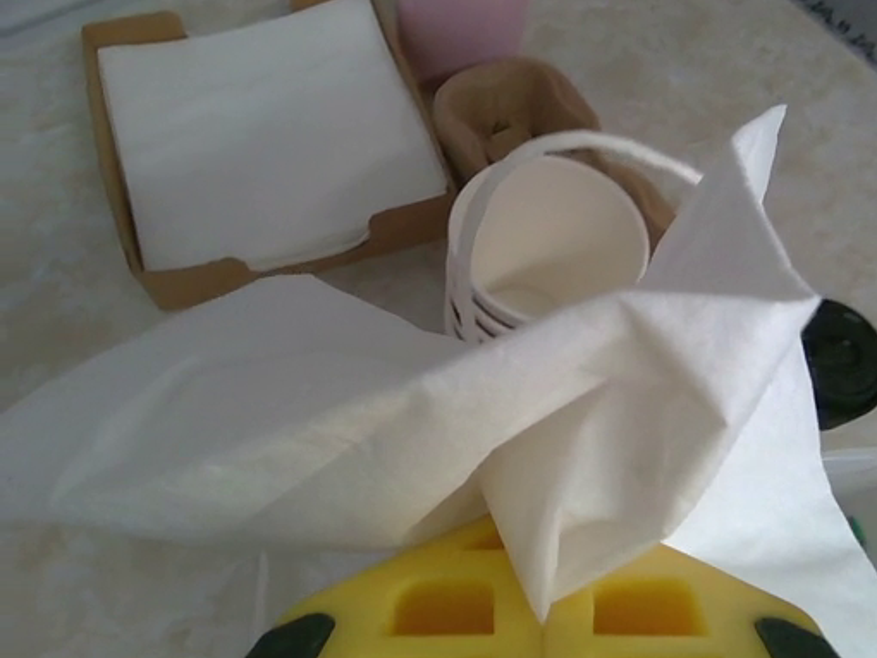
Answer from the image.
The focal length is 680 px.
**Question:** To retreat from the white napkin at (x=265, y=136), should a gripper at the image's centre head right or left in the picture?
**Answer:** right

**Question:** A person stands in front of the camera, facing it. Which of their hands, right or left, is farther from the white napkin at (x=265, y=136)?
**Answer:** left

